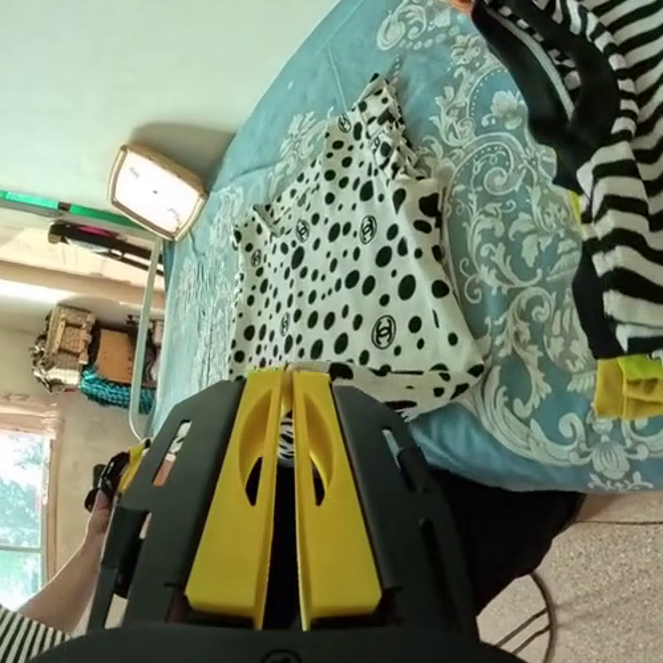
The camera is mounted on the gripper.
the point at [133, 308] z distance from camera (centimeters)	298
the point at [528, 275]/the point at [319, 556] closer to camera	point at [319, 556]
nearest to cam (the point at [221, 170]|the point at [140, 257])	point at [221, 170]
relative depth the point at [227, 150] wrt the point at [463, 452] (centimeters)	99
